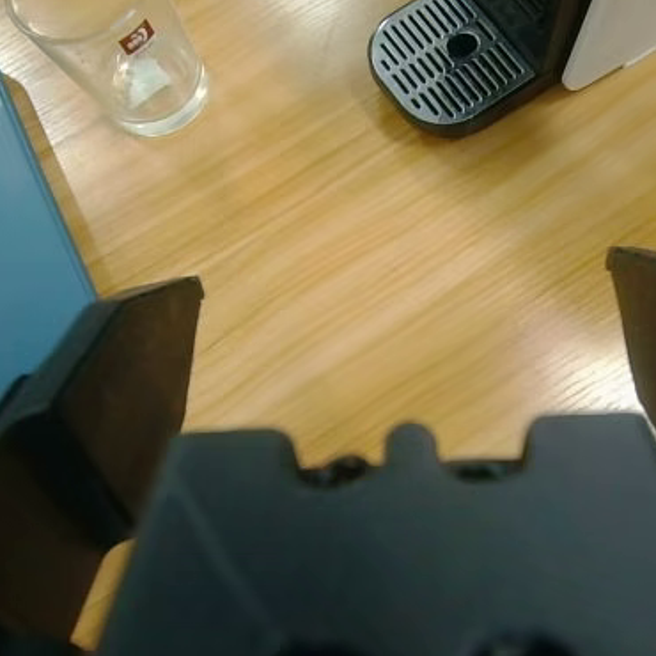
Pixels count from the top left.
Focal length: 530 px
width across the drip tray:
0.073 m.
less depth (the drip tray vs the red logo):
The red logo.
